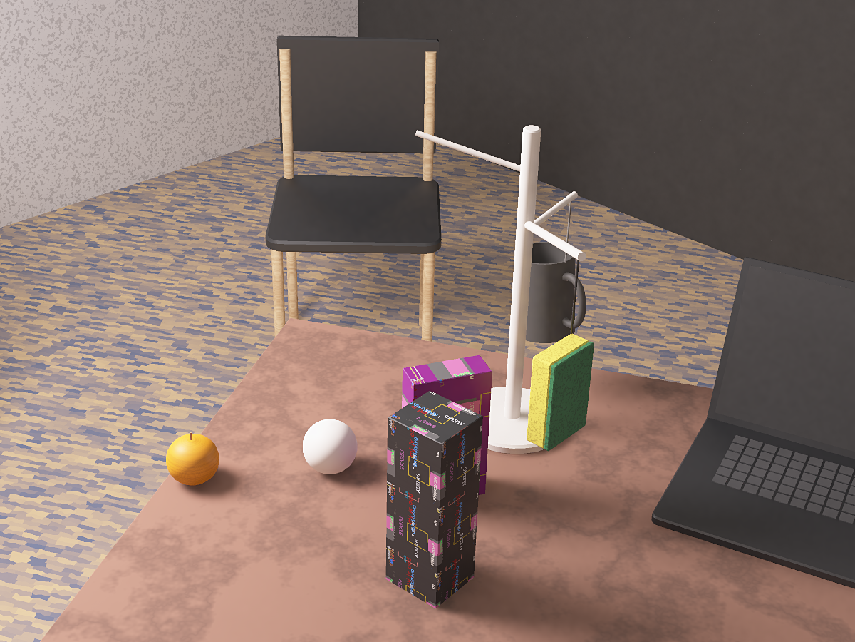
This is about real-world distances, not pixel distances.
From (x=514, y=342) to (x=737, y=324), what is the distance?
29.3 centimetres

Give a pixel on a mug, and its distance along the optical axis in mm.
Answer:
(552, 294), 1623 mm

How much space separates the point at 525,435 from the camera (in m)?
1.609

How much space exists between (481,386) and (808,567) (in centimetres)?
41.5

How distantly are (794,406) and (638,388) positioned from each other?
0.717 ft

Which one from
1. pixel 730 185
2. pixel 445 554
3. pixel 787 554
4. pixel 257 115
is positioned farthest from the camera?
pixel 257 115

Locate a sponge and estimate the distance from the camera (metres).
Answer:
(559,391), 1.383 metres

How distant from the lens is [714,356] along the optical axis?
141.29 inches

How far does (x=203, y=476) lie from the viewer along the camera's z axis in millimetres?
1502

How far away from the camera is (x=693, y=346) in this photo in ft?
11.923

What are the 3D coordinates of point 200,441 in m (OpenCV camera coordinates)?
(-0.270, 0.144, 1.506)

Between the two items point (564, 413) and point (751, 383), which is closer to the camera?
point (564, 413)

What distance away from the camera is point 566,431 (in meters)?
1.429

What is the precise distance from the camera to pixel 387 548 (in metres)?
1.364

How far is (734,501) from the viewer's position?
1.505 meters

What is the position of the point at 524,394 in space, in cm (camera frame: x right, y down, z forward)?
(12.9, 9.8, 169.0)

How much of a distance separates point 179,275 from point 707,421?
8.398 feet

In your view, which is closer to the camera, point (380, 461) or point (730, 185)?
point (380, 461)

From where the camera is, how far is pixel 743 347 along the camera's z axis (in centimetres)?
162.7
